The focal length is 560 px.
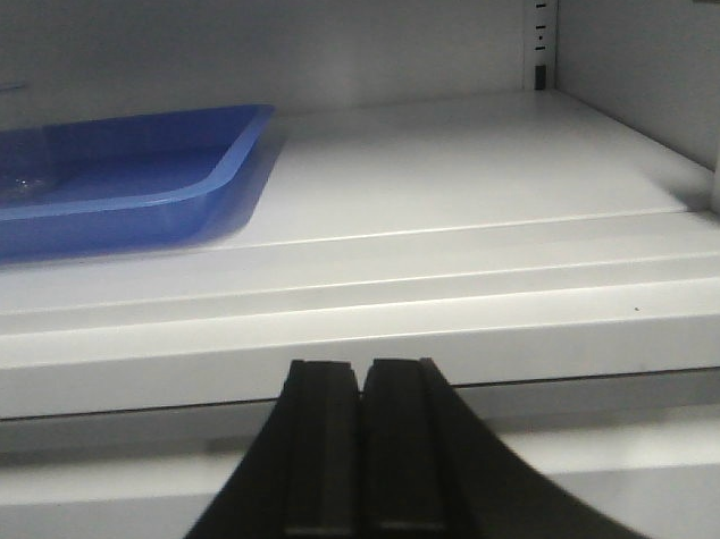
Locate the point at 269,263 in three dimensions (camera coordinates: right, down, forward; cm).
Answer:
(-4.2, -0.3, 26.3)

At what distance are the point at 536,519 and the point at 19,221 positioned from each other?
273 millimetres

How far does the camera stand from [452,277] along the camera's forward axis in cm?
23.4

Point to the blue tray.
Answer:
(169,185)

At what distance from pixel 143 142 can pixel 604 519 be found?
0.501m

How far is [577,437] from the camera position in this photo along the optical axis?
23.1cm

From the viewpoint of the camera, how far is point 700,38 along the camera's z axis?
1.024 feet

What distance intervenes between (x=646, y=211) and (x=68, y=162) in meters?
0.451

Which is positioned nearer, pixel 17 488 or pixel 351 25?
pixel 17 488

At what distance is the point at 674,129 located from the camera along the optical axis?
0.354m

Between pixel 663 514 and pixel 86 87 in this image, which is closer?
pixel 663 514

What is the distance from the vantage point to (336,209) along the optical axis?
32.1 cm

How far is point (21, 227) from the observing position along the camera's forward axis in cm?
26.9

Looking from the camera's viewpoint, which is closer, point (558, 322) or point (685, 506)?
point (558, 322)

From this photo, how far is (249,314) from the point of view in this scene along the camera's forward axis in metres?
0.225

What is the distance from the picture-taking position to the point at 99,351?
0.711 ft

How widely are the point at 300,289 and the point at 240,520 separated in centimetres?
17.0

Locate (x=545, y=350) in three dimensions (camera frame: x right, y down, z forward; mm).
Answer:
(67, 29, 205)
